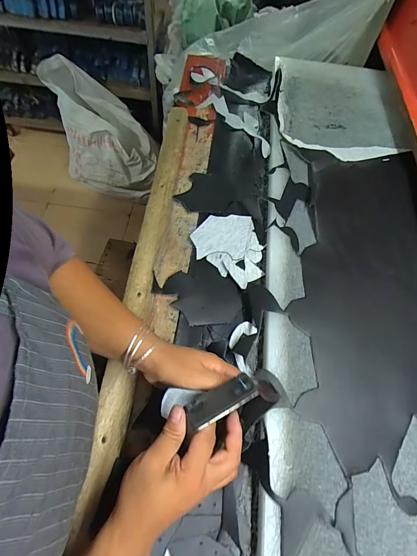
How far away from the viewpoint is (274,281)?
0.531 meters

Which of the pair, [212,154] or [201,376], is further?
[212,154]

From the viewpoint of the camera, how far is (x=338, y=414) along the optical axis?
443 millimetres

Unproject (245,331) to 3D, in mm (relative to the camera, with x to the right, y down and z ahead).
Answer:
(61, 89, 523)

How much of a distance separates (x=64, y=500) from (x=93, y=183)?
1.635 m

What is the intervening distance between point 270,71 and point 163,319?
781 millimetres

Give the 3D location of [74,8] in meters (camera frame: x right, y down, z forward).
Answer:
(-0.547, -1.102, 1.282)

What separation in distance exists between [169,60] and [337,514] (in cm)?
148.7

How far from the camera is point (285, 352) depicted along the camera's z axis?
1.574ft

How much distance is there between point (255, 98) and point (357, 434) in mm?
793

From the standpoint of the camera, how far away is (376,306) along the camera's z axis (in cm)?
51.5

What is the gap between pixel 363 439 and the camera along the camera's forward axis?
429 millimetres

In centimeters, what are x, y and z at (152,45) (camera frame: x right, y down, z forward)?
(-22.8, -95.5, 128.7)

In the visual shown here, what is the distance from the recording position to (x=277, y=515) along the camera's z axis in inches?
14.92

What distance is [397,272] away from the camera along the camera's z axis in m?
0.538

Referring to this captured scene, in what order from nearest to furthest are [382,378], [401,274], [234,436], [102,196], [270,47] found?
1. [234,436]
2. [382,378]
3. [401,274]
4. [270,47]
5. [102,196]

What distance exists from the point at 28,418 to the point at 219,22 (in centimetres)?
150.2

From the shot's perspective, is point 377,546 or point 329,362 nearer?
point 377,546

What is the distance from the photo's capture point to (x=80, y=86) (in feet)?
4.718

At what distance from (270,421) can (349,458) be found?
4.41 inches

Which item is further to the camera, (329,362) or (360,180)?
(360,180)

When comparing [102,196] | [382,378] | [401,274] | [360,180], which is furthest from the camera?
[102,196]

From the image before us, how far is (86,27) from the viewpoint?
1.262 meters
